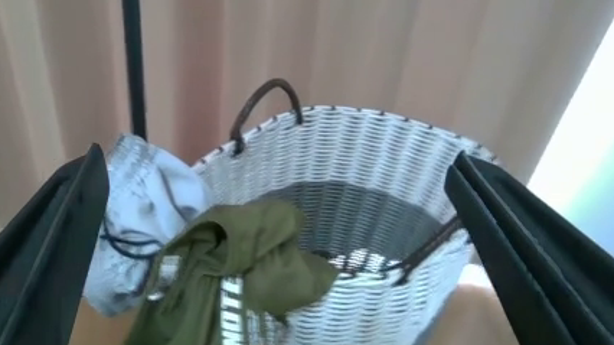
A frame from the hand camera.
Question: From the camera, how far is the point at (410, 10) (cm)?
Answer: Roughly 89.4 centimetres from the viewpoint.

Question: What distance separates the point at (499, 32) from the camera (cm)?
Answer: Depth: 94.6 centimetres.

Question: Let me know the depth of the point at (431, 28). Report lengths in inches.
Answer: Maybe 36.5 inches.

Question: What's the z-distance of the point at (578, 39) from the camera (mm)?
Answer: Roughly 912 millimetres.

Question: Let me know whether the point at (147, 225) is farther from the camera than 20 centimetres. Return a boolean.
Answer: true

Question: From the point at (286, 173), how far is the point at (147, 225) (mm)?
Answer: Looks like 350 millimetres.

